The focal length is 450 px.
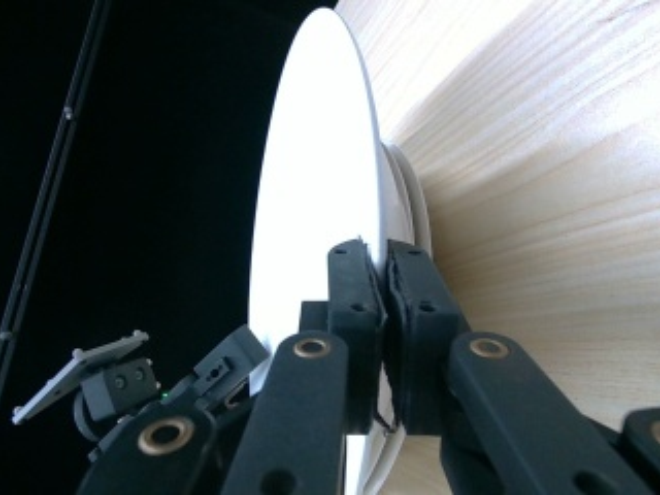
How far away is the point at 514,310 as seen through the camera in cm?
17.6

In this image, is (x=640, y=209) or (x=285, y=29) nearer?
(x=640, y=209)

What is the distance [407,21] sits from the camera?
0.330m

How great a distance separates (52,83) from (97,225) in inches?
13.69

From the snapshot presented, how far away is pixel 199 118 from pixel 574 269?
1.147 metres

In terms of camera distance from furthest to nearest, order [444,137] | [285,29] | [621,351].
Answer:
[285,29], [444,137], [621,351]

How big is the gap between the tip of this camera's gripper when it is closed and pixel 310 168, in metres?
0.123

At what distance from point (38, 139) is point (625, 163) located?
3.779ft

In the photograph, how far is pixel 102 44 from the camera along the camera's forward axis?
1.089 m

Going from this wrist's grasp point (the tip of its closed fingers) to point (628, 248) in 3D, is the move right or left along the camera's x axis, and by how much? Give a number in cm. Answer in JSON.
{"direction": "right", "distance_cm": 8.2}

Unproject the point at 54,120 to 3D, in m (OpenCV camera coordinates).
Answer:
(-0.624, -0.288, 1.014)

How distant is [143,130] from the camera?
1.094 meters

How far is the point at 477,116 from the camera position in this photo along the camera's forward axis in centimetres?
22.4

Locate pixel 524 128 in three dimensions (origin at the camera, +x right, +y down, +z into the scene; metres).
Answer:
(0.083, -0.050, 0.189)

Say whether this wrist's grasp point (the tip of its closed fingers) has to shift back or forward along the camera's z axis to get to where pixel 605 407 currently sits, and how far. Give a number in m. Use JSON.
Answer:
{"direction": "forward", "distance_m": 0.021}

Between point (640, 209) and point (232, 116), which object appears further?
point (232, 116)

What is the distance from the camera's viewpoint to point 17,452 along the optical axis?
2.904 feet

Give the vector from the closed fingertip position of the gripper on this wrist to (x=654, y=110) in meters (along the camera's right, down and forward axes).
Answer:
(0.090, -0.049, 0.023)

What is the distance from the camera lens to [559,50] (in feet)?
0.583

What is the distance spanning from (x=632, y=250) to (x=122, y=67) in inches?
48.11

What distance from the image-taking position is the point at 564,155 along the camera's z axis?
0.546 feet

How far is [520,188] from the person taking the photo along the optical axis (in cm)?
18.5

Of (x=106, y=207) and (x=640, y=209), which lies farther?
(x=106, y=207)

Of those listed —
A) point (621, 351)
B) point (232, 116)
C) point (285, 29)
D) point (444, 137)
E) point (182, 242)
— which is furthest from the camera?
point (285, 29)

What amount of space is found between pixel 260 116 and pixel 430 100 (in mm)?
1033

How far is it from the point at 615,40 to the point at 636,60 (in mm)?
14

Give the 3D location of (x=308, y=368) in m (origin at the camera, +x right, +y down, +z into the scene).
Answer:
(-0.003, 0.018, 0.067)
